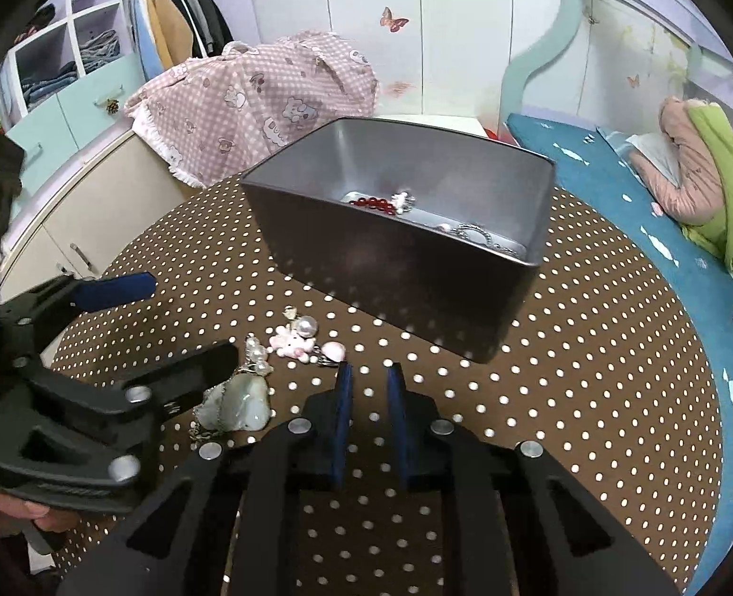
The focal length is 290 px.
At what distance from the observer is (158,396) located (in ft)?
0.231

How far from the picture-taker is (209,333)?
0.157m

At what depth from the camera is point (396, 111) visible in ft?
3.890

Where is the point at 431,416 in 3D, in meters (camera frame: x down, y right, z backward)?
(0.035, 0.019, -0.079)

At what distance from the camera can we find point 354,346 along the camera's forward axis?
0.473 ft

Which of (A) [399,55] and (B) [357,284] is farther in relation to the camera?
(A) [399,55]

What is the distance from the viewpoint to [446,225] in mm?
175

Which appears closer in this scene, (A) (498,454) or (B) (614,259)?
(A) (498,454)

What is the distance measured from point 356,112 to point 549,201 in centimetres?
105.2

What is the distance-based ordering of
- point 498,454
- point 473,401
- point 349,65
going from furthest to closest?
point 349,65 → point 473,401 → point 498,454

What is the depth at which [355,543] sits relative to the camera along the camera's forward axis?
0.285ft

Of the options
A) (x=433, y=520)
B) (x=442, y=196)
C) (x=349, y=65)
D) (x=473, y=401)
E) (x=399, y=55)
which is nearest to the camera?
(x=433, y=520)

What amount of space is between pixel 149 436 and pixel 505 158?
7.61 inches

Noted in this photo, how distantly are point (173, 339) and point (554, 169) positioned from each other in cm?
24.2

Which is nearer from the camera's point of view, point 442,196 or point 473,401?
point 473,401

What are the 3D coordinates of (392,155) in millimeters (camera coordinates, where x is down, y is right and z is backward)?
(-94, 17, -176)

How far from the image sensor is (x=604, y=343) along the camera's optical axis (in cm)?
12.4

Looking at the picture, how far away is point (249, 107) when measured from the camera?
1.857 ft

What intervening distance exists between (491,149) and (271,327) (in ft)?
0.516

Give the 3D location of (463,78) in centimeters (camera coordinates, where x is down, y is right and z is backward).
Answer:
(-98.3, 43.1, -98.4)

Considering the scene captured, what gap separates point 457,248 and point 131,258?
29.5 cm

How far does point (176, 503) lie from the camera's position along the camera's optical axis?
0.139 ft

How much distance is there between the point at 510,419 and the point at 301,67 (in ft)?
3.218
